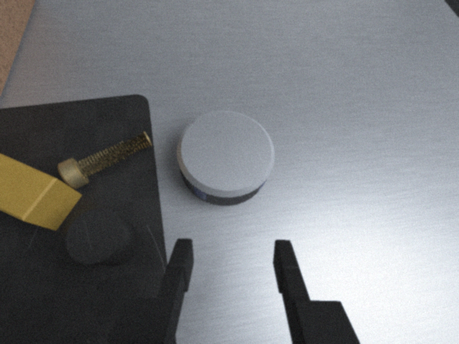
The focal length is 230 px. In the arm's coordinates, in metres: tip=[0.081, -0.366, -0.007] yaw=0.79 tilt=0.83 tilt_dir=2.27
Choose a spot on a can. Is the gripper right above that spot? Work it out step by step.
Can: at (224, 158)
Spot straight below the gripper: (223, 260)
Gap right in the image ≈ -0.004 m
Gap up in the image ≈ 0.078 m
Image right, in the arm's axes = (cos(yaw), sin(yaw)) = (cos(0.79), sin(0.79)) = (0.704, 0.710)
Image up, in the arm's axes = (-sin(yaw), cos(yaw)) = (-0.710, 0.704)
Move = gap right × image right + gap up × image up = -0.004 × (0.704, 0.710) + 0.078 × (-0.710, 0.704) = (-0.058, 0.052) m
Target = tip + move = (0.081, -0.366) + (-0.058, 0.052) = (0.023, -0.314) m
Distance to move = √((-0.058)² + 0.052²) = 0.078 m
Lined up (within 0.02 m)? 0.078 ≥ 0.02, so no
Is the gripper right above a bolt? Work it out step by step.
Bolt: at (99, 161)
Spot straight below the gripper: (223, 260)
Gap right in the image ≈ -0.111 m
Gap up in the image ≈ 0.076 m
Image right, in the arm's axes = (cos(yaw), sin(yaw)) = (cos(0.79), sin(0.79)) = (0.704, 0.710)
Image up, in the arm's axes = (-sin(yaw), cos(yaw)) = (-0.710, 0.704)
Move = gap right × image right + gap up × image up = -0.111 × (0.704, 0.710) + 0.076 × (-0.710, 0.704) = (-0.132, -0.025) m
Target = tip + move = (0.081, -0.366) + (-0.132, -0.025) = (-0.051, -0.391) m
Distance to move = √((-0.132)² + (-0.025)²) = 0.134 m
Lined up (within 0.02 m)? 0.134 ≥ 0.02, so no
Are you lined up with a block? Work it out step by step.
Block: at (34, 194)
Spot straight below the gripper: (223, 260)
Gap right in the image ≈ -0.137 m
Gap up in the image ≈ 0.037 m
Image right, in the arm's axes = (cos(yaw), sin(yaw)) = (cos(0.79), sin(0.79)) = (0.704, 0.710)
Image up, in the arm's axes = (-sin(yaw), cos(yaw)) = (-0.710, 0.704)
Move = gap right × image right + gap up × image up = -0.137 × (0.704, 0.710) + 0.037 × (-0.710, 0.704) = (-0.123, -0.071) m
Target = tip + move = (0.081, -0.366) + (-0.123, -0.071) = (-0.042, -0.437) m
Distance to move = √((-0.123)² + (-0.071)²) = 0.142 m
Lined up (within 0.02 m)? 0.142 ≥ 0.02, so no
